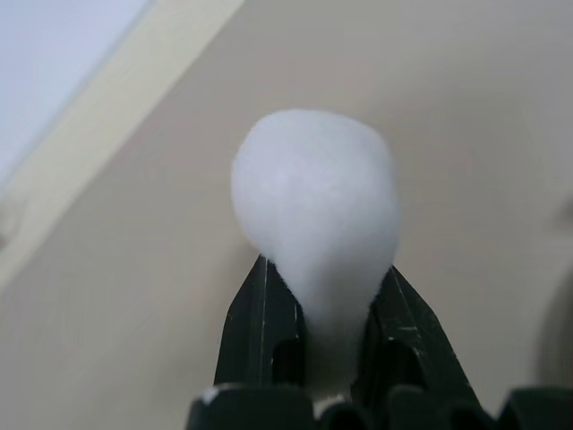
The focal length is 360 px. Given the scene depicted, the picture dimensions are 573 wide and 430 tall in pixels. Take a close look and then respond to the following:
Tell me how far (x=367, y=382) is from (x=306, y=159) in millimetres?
43

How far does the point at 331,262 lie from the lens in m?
0.06

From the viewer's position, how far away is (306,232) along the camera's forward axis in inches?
2.45

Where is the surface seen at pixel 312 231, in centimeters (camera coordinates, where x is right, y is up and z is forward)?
(0.4, -0.3, 6.2)

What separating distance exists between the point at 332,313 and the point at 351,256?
0.01 m

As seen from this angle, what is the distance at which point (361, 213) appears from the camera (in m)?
0.06

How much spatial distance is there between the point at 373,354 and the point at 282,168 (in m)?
0.04

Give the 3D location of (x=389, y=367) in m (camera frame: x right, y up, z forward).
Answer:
(0.018, -0.027, 0.063)

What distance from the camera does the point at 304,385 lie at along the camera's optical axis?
0.220ft

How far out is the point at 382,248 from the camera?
65 mm

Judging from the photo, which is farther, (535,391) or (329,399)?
(329,399)

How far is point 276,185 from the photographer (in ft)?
0.21

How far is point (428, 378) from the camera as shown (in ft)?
0.19

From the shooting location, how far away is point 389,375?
2.49 inches

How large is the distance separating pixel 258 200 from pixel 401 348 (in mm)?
37

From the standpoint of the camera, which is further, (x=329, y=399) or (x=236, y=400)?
(x=329, y=399)

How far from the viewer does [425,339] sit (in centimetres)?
6.2

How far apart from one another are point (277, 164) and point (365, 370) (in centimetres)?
4.2

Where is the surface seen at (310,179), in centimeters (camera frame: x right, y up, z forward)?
(0.4, 0.7, 6.3)

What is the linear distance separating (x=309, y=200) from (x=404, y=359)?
32mm
